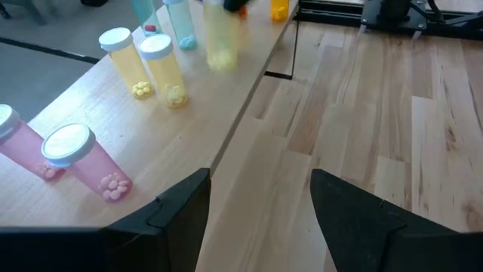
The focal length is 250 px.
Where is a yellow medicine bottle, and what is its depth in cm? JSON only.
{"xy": [155, 46], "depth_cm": 19.1}
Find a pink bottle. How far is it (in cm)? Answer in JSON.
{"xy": [72, 151], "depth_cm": 13.2}
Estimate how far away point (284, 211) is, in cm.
31.3
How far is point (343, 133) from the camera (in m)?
0.379
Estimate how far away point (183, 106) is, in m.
0.233
